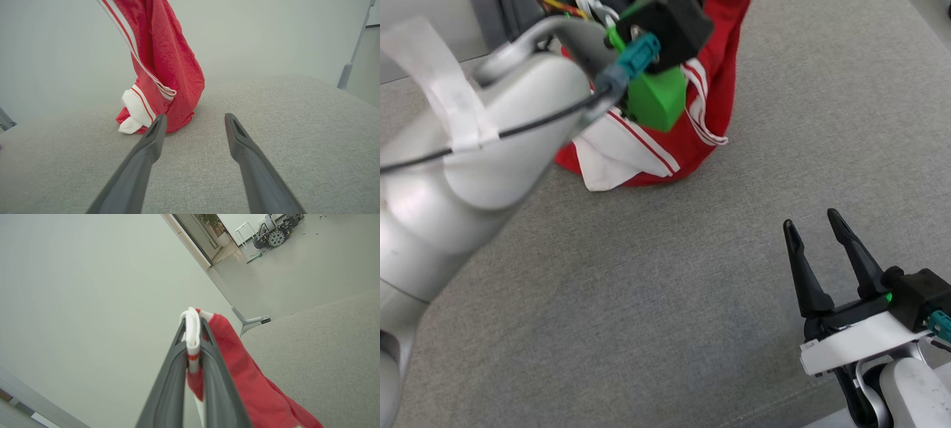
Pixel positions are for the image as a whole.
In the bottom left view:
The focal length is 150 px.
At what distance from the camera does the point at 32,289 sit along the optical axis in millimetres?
425

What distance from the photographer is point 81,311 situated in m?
0.49

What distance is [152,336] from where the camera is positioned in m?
0.63

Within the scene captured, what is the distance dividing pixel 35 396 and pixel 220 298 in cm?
94.8

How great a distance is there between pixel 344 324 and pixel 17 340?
0.86m

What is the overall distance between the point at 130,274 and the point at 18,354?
44.0 cm

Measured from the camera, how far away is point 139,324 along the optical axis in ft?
1.98

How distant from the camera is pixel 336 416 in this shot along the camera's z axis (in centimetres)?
26.6

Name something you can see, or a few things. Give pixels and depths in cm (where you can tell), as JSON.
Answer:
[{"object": "grey metal bracket", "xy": [248, 321], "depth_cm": 113.4}, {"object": "potted plant", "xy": [208, 216]}, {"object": "doorway", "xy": [197, 234]}, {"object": "plain pale wall", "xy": [66, 283], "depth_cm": 48.8}, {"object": "white stool", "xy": [244, 225]}, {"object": "wheeled machine", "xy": [276, 232]}]

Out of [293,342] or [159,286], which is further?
[159,286]

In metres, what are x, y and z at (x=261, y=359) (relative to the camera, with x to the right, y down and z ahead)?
(0.231, 0.124, 0.499)

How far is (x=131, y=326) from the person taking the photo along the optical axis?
583mm

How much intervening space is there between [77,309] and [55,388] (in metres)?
0.23

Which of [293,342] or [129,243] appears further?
[129,243]

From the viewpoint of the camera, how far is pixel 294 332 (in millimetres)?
494

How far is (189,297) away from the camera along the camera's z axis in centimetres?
83.5

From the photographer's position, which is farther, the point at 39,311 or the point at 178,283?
the point at 178,283

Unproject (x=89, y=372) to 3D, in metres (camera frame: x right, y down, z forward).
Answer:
(-0.302, 0.157, 0.459)
